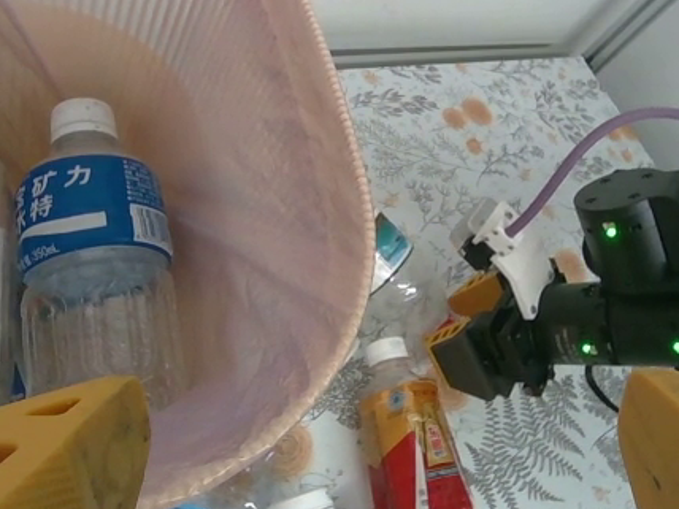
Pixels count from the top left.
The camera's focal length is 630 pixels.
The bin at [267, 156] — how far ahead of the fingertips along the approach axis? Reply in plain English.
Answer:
14.3 cm from the fingertips.
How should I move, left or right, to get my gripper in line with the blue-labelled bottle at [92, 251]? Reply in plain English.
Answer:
Going by the photo, left.
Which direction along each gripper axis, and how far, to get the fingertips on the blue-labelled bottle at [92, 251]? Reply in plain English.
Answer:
Move the gripper 11.9 cm left, 6.9 cm down and 14.9 cm forward.
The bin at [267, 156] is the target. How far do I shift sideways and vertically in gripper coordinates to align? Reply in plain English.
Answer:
The in-plane displacement from the gripper axis to the bin at [267, 156] amounts to 4.2 cm left and 2.3 cm down.
